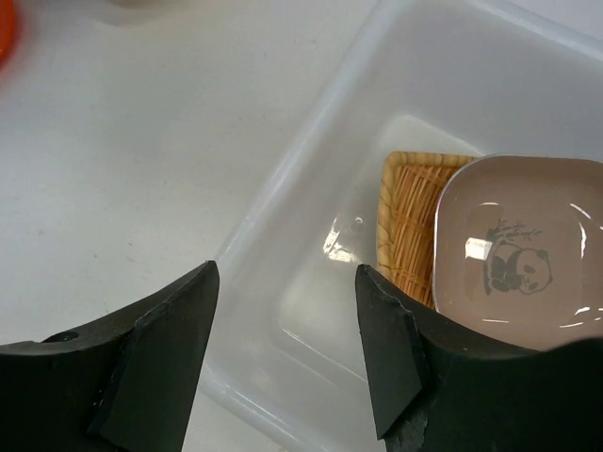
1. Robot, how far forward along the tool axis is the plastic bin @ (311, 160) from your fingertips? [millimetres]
About 107 mm along the axis.
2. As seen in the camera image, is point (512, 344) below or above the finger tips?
Point (512, 344) appears below the finger tips in the camera image.
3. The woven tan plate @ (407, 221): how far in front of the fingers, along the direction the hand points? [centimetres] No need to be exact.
10 cm from the fingertips.
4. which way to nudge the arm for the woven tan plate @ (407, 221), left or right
I'm going with right.
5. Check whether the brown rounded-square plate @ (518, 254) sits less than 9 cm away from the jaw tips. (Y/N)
N
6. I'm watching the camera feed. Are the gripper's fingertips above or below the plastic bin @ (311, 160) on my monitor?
In the picture, the gripper's fingertips are below the plastic bin @ (311, 160).
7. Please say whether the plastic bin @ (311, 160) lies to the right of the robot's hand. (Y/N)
Y
